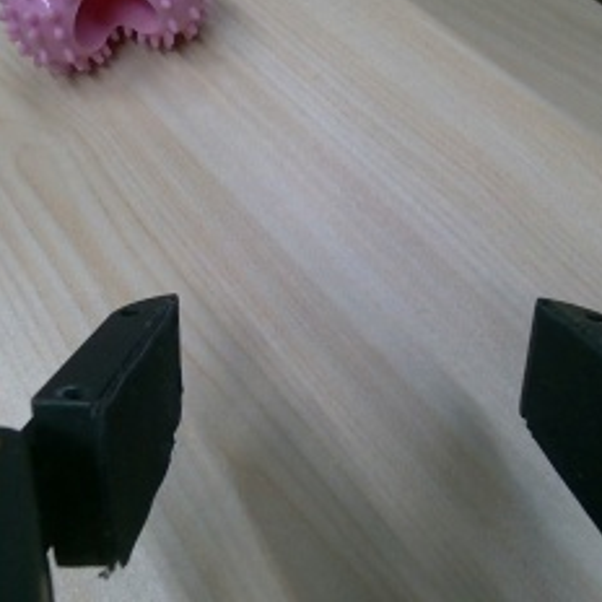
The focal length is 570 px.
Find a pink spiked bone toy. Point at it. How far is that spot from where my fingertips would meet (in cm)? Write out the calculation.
Where the fingertips would meet: pixel (342, 323), depth ≈ 11.2 cm
Pink spiked bone toy: pixel (63, 14), depth ≈ 14.5 cm
Ahead = object depth - fingertip depth = 14.5 - 11.2 = 3.3 cm
Right of the fingertips ≈ -6.9 cm
Down from the fingertips ≈ -7.8 cm
Total distance = sqrt(ahead^2 + right^2 + down^2) = sqrt(3.3^2 + (-6.9)^2 + (-7.8)^2) = 10.9 cm
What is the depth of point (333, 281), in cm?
13.6
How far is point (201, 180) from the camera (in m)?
0.150
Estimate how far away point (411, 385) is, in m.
0.125
